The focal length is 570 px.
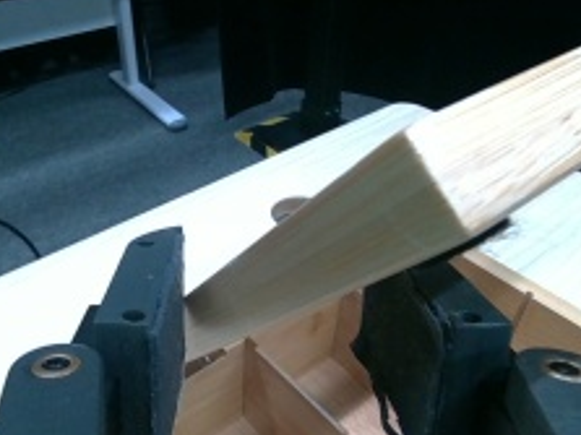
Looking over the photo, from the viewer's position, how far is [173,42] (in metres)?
2.570

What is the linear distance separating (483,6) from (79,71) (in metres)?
1.686

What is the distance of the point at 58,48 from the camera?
227.5 cm

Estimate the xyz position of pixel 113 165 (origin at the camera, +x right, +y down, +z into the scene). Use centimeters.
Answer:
(-55.1, -16.2, 171.6)

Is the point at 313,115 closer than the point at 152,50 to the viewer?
Yes

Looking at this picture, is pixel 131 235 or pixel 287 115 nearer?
pixel 131 235

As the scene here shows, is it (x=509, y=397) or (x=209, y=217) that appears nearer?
(x=509, y=397)

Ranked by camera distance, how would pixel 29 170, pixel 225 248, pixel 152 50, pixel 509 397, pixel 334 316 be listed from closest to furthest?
pixel 509 397
pixel 334 316
pixel 225 248
pixel 29 170
pixel 152 50

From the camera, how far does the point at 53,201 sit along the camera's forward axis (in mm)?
1547

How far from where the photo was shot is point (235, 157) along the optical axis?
1.793 m

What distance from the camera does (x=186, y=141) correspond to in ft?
6.091

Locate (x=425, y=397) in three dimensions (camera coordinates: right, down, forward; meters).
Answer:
(0.019, 0.026, 0.081)

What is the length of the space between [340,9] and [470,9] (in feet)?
1.386

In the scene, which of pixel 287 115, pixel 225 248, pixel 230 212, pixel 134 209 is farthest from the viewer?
pixel 287 115

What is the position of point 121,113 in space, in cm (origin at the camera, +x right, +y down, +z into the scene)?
(-60.9, -37.3, 199.3)

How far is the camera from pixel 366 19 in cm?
151.4

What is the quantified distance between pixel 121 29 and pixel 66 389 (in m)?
2.125

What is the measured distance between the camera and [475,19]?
1.185 m

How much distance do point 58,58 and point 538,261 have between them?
2.281 meters

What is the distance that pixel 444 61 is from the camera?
130.8cm

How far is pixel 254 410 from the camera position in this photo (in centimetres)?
30.5

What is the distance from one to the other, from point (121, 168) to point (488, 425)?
1731mm

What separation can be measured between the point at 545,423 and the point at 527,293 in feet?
0.856
